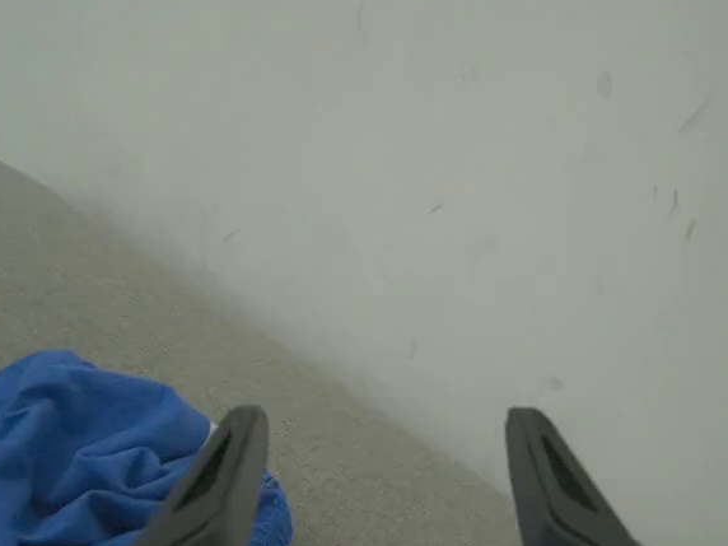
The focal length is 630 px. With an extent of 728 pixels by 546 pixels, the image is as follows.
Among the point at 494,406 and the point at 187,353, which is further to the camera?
the point at 494,406

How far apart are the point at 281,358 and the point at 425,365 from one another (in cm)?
14.3

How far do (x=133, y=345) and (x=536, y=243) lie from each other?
294mm

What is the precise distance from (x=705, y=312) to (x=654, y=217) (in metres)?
0.074

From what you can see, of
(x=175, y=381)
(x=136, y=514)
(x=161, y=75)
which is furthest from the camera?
(x=161, y=75)

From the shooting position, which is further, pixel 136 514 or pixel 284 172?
pixel 284 172

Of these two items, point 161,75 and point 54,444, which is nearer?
point 54,444

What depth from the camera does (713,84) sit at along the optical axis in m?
0.389

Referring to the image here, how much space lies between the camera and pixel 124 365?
391 mm

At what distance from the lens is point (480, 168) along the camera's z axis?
0.483 m

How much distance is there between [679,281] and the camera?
42.4cm

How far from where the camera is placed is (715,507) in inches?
17.27

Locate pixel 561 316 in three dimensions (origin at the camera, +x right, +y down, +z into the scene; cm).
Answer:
(15.0, 3.3, 47.4)

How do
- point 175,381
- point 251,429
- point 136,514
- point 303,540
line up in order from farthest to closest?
1. point 175,381
2. point 303,540
3. point 136,514
4. point 251,429

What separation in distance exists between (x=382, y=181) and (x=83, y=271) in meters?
0.241

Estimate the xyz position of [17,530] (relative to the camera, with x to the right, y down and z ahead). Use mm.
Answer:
(-116, 85, 204)

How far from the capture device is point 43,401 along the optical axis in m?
0.244

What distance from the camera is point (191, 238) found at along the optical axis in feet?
2.219

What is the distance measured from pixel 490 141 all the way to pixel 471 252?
8.6 cm

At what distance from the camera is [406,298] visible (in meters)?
0.546

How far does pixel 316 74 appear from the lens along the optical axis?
543 millimetres

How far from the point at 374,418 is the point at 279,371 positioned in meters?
0.077

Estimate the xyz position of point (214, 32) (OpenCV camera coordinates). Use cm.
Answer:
(-13.3, -21.2, 59.1)
